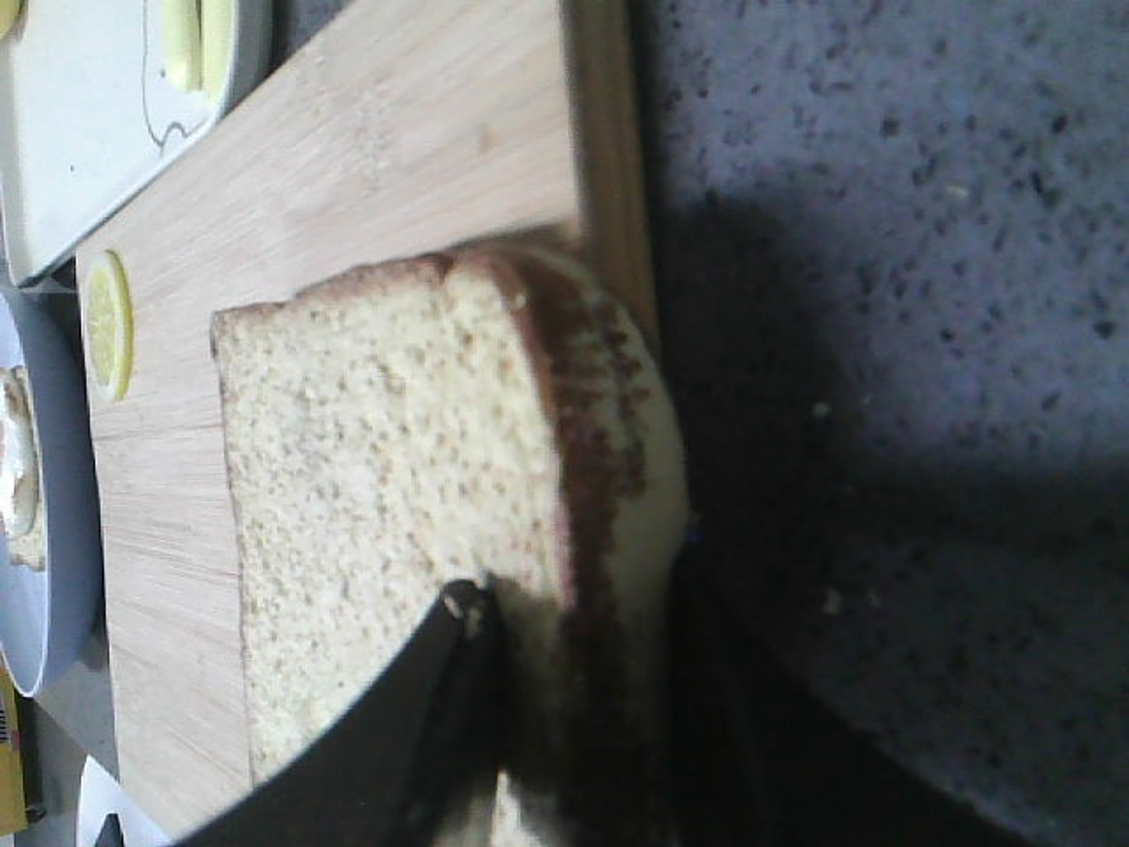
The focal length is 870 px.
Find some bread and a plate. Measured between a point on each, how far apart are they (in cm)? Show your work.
Bread: pixel (441, 419), depth: about 12.8 cm
Plate: pixel (48, 607), depth: about 41.3 cm
Gap across the image: about 24.2 cm
Depth gap = 41.3 - 12.8 = 28.5 cm
Total distance = sqrt(gap across the image^2 + depth gap^2) = sqrt(24.2^2 + 28.5^2) = 37.4 cm
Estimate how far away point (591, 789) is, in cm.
9.7
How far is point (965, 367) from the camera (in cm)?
11.1
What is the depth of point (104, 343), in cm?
34.3
